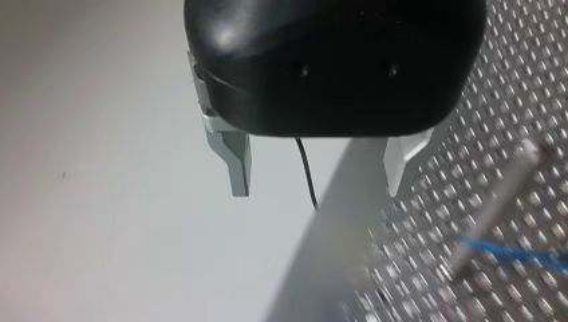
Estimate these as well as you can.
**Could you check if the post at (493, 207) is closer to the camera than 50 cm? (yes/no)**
Yes.

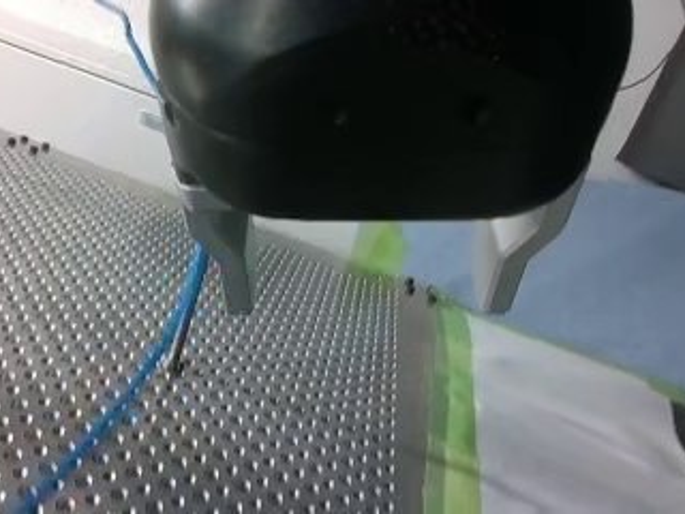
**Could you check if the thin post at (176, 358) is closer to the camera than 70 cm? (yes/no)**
Yes.

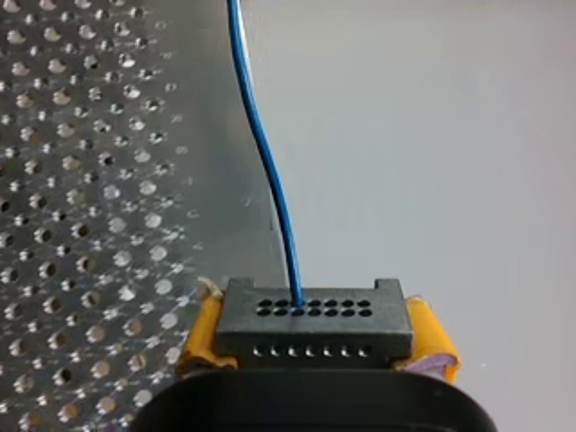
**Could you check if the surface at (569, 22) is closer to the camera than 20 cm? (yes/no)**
No.

